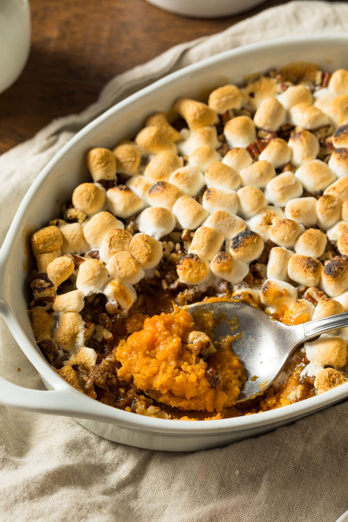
How far should the jaws open to grab the mini marshmallow at pixel (195, 113)?
1.2 cm
What would a ruler say the mini marshmallow at pixel (195, 113) is, lengthwise?
It's about 1.9 cm long.
